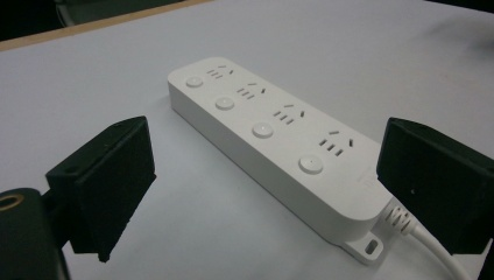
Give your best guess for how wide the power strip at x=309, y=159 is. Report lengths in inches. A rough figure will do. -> 3 in
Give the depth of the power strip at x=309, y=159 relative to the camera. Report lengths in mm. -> 159 mm
